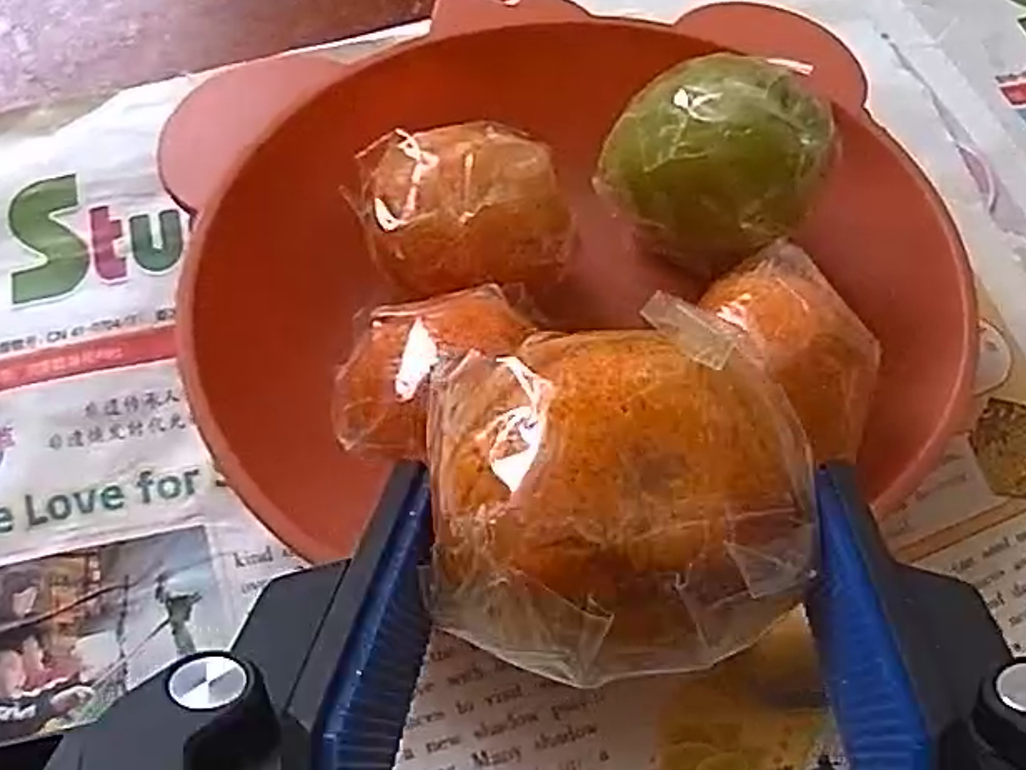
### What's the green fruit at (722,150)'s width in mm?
43

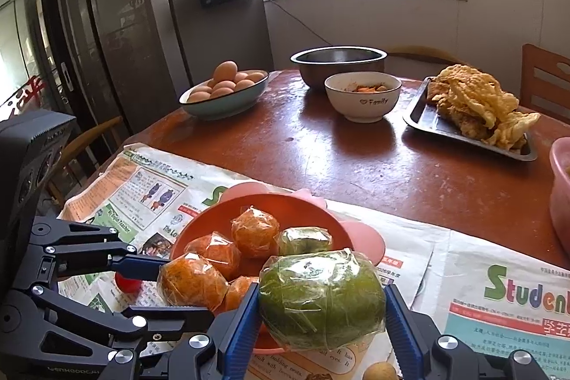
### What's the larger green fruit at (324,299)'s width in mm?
50

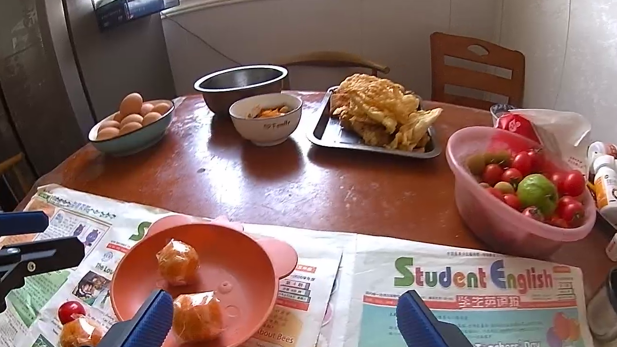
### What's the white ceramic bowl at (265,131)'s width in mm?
100

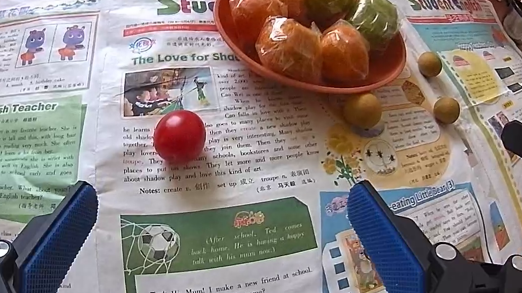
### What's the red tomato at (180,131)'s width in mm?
28

